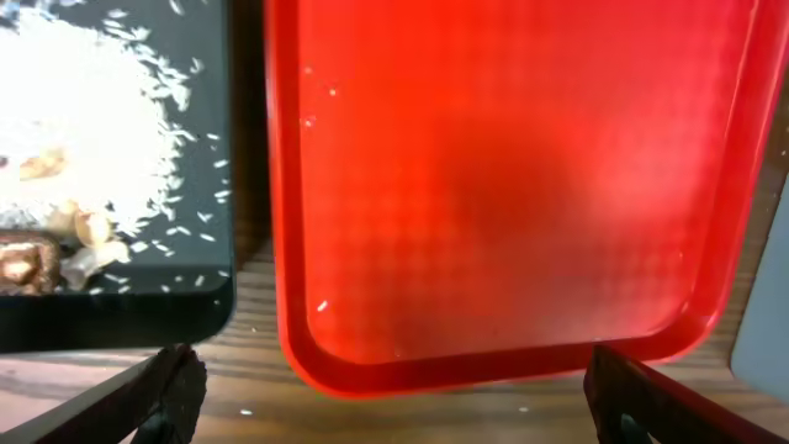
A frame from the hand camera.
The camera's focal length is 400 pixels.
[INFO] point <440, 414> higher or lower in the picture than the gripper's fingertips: Lower.
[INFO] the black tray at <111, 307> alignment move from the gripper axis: 0.146 m left; 0.057 m down.
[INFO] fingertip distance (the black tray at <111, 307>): 0.182 m.
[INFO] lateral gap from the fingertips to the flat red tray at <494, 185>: 0.059 m right.
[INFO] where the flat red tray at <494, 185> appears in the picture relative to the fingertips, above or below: Above.
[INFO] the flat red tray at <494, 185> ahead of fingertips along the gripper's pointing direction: 0.150 m.
